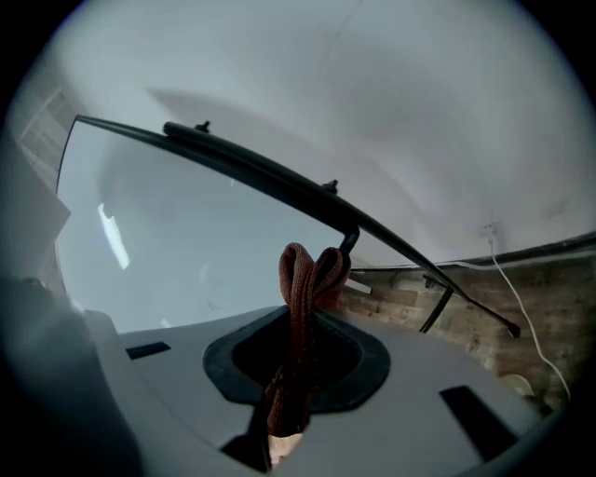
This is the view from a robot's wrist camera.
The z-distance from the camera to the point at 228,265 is 18 centimetres.
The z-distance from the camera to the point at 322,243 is 20 centimetres.
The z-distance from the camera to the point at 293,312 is 9 centimetres.
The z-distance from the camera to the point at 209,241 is 18 centimetres.
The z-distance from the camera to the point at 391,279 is 89 centimetres.
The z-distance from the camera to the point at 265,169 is 16 centimetres.
